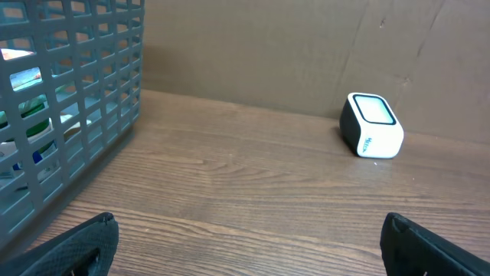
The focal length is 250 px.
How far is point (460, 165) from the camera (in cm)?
50.8
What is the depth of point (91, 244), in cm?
7.8
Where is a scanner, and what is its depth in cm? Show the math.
Location: (370, 125)
Opposite edges: (339, 124), (401, 127)
Span in the image = sqrt((401 - 339)^2 + (127 - 124)^2) = 62 px
True span: about 11.9 cm
Distance = focal length * true span / span in the image = 250 * 11.9 / 62 = 48.0 cm
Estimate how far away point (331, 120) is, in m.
0.613
